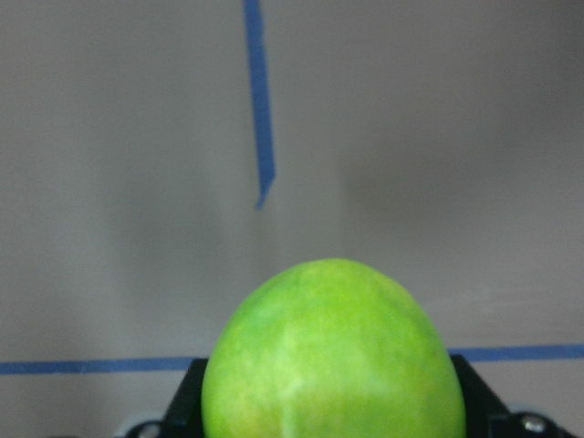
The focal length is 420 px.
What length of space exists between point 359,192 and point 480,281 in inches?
3.39

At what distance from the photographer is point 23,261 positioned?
0.274 m

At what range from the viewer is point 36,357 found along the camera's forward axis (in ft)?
0.953

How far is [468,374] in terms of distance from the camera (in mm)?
133

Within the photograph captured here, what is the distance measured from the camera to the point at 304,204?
0.243 meters

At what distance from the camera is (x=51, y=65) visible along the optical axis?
24.0cm

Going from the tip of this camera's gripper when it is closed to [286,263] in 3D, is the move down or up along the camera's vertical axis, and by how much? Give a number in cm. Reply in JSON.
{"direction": "up", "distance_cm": 3.1}

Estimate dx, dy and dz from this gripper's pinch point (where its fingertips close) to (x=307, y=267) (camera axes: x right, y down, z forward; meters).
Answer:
(-0.006, -0.039, 0.005)

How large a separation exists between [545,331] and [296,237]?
0.154m

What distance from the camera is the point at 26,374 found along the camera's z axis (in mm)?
295

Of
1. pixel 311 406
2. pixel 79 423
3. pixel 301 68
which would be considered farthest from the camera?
pixel 79 423

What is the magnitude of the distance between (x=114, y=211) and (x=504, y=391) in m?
0.260

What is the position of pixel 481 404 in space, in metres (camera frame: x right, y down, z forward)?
(0.052, 0.051, 0.117)

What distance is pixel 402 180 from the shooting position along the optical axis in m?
0.234

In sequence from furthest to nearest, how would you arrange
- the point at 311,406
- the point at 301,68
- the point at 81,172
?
the point at 81,172 → the point at 301,68 → the point at 311,406

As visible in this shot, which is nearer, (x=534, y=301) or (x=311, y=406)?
(x=311, y=406)

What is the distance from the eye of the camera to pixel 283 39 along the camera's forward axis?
8.78 inches

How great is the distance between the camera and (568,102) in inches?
8.44

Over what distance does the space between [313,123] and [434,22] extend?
0.078 m

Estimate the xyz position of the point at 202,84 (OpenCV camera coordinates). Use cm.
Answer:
(-5.0, -7.4, 23.3)

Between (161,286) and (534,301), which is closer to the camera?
(534,301)

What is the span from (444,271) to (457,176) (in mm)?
55

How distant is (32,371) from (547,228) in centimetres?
34.2

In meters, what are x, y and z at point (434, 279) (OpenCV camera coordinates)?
(0.081, 0.035, 0.245)

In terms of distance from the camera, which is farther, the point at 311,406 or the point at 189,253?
the point at 189,253

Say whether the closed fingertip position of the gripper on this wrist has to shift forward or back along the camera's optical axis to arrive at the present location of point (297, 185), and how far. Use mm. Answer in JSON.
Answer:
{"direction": "forward", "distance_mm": 81}

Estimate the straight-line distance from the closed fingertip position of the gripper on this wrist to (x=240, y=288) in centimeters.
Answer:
11.1
